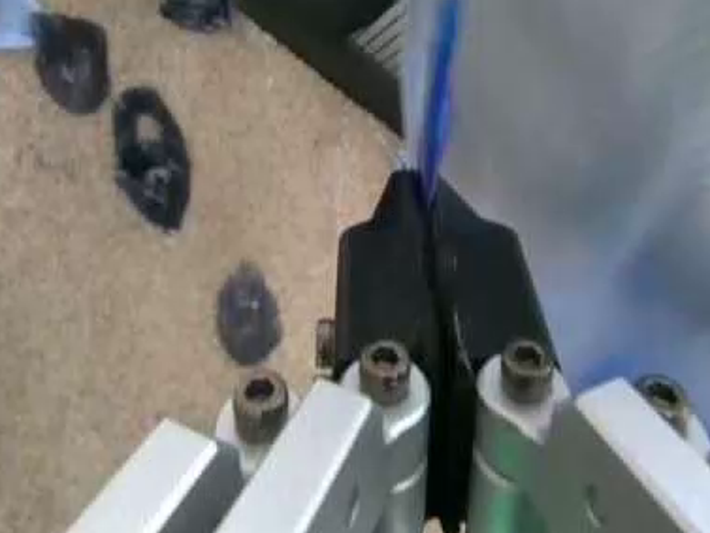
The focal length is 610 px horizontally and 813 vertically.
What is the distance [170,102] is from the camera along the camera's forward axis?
1.568ft

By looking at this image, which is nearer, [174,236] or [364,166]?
[174,236]

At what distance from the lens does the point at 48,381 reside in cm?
37.5

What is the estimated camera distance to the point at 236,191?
1.673ft

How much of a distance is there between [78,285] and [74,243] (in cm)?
2.1

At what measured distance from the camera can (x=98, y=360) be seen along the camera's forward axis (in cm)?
40.0

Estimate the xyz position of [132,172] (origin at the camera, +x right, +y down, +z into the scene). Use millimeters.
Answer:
(-161, -52, 442)

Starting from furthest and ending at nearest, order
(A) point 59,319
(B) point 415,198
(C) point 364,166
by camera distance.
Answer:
(C) point 364,166 > (A) point 59,319 > (B) point 415,198

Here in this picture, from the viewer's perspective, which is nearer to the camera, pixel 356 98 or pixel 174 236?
pixel 174 236

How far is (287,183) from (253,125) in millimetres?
50

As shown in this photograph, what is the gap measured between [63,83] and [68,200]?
0.207 ft

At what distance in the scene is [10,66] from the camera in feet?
1.278

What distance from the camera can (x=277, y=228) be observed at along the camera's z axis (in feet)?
1.763

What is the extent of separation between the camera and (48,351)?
378mm

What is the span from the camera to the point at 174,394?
17.07 inches

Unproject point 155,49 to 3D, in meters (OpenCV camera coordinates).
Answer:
(-0.157, -0.129, 0.476)

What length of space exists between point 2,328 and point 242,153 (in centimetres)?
22.0

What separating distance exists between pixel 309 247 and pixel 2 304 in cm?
26.1

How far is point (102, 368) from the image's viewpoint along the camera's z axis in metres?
0.401

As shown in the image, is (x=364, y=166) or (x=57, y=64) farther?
(x=364, y=166)

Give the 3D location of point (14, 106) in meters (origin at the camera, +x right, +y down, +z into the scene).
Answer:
(-0.218, -0.077, 0.388)

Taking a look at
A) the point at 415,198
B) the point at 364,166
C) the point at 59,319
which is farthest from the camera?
the point at 364,166

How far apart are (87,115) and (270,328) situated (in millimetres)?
187
